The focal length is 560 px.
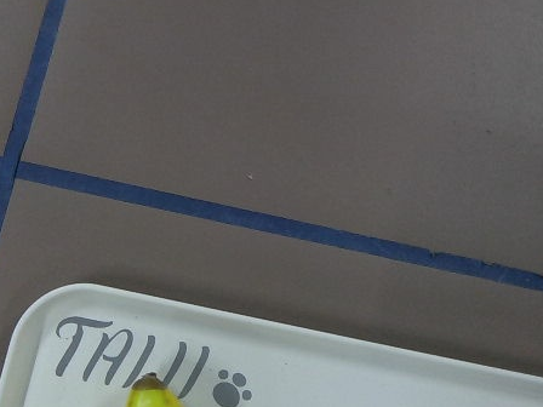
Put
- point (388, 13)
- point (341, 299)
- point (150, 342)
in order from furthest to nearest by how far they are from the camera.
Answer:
point (388, 13), point (341, 299), point (150, 342)

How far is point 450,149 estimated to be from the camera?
13.09 inches

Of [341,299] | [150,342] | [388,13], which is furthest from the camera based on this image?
[388,13]

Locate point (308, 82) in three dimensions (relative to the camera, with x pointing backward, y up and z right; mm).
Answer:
(-328, 69, 21)

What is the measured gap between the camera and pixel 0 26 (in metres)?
0.31

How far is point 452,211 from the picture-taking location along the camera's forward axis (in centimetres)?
32.5

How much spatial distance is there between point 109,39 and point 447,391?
0.879 feet

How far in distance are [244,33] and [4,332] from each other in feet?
0.69

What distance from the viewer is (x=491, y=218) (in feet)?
1.07

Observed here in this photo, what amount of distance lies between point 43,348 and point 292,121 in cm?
18.0

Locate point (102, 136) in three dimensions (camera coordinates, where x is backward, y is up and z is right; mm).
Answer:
(-306, 37, -92)

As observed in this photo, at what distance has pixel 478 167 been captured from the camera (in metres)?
0.33

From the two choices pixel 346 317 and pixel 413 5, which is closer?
pixel 346 317

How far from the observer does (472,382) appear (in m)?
0.30

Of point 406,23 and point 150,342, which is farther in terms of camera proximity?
point 406,23

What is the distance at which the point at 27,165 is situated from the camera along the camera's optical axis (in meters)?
0.30

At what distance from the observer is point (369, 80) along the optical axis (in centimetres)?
33.4

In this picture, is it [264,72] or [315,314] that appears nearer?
[315,314]

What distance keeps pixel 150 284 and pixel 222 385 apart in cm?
6.5

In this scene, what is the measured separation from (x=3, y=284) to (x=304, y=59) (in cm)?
20.6

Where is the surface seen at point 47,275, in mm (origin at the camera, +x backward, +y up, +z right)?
(-287, -37, -116)

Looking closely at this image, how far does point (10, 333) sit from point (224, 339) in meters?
0.11

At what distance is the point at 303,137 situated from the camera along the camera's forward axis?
32.1 centimetres
